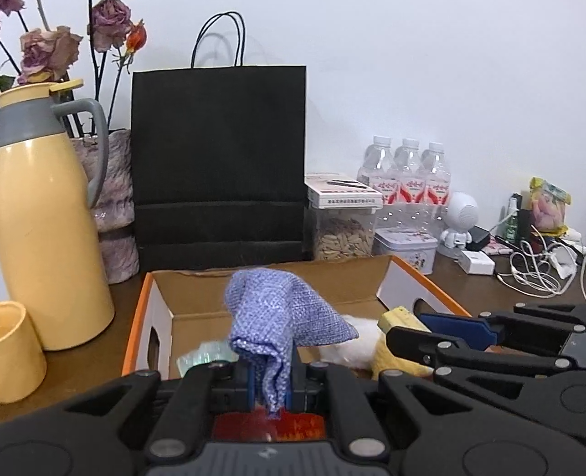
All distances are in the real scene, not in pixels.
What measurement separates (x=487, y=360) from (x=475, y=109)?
68.6cm

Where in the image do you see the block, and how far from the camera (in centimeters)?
(400,320), 20.2 centimeters

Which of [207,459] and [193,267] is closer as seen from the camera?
[207,459]

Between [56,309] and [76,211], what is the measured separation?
116mm

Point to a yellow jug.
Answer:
(40, 231)

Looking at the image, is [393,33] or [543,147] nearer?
[393,33]

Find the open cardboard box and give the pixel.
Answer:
[159, 304]

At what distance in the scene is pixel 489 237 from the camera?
680 mm

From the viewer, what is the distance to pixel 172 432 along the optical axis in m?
0.060

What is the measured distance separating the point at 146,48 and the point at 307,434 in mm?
597

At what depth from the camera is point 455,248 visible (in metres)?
0.667

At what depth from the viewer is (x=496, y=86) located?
2.028ft

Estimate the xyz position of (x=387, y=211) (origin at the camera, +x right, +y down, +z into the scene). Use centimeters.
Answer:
(17.5, -5.0, 60.9)

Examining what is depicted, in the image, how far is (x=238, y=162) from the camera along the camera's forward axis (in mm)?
473

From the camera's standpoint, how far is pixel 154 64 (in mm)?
489

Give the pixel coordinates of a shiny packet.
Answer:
(202, 355)

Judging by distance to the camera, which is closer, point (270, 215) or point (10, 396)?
point (10, 396)

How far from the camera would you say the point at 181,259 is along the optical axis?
1.640 feet

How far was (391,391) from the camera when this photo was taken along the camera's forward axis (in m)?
0.082

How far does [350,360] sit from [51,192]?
0.359 m

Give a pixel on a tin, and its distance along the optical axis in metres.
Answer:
(405, 245), 0.542 metres

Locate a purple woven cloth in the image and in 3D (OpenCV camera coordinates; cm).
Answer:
[277, 318], at (-0.6, 3.0, 12.5)

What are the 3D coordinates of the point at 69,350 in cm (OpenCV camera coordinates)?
(-27.2, 13.2, 32.9)
